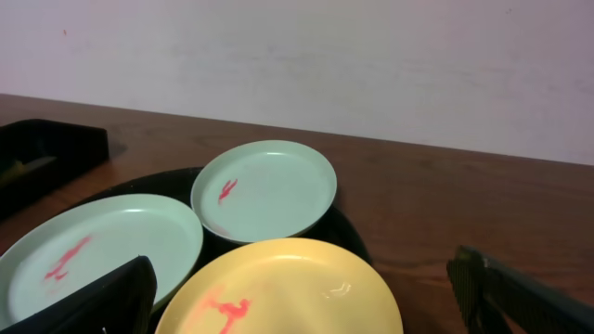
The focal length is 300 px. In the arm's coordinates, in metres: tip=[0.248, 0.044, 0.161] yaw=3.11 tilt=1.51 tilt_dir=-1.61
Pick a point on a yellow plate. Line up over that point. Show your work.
Yellow plate: at (285, 286)
Where the gripper would land: below the image
Offset right in the image ≈ -0.004 m
Offset up in the image ≈ 0.123 m
Image right, in the arm's axes = (cos(yaw), sin(yaw)) = (cos(3.11), sin(3.11)) = (-1.000, 0.032)
Image up, in the arm's axes = (-sin(yaw), cos(yaw)) = (-0.032, -1.000)
Move = offset right × image right + offset up × image up = -0.004 × (-1.000, 0.032) + 0.123 × (-0.032, -1.000) = (0.000, -0.123) m
New position = tip + move = (0.248, 0.044) + (0.000, -0.123) = (0.248, -0.079) m
Length of the move = √(0.000² + (-0.123)²) = 0.123 m
Lined up before moving (within 0.02 m)? 0.123 ≥ 0.02, so no
